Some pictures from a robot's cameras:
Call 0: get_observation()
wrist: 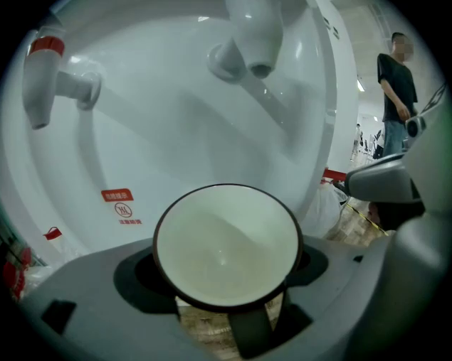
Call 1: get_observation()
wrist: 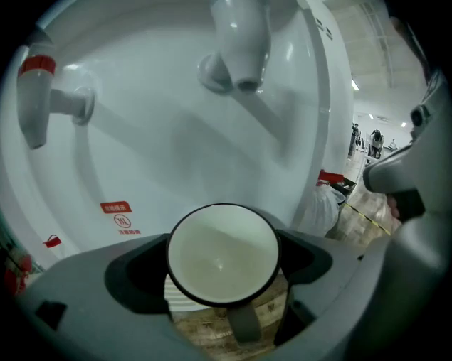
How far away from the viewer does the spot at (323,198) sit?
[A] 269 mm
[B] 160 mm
[A]
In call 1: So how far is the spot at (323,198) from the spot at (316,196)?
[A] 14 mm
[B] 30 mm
[B]
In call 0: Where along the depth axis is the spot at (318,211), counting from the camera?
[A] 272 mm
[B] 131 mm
[A]
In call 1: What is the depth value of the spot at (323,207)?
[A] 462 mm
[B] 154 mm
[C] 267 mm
[C]
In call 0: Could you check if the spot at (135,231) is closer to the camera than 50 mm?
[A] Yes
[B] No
[B]
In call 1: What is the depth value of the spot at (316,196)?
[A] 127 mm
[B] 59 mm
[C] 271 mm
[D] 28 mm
[C]
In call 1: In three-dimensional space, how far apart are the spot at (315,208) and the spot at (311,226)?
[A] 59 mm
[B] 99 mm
[A]
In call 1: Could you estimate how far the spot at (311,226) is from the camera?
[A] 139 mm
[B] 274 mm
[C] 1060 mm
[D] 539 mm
[B]
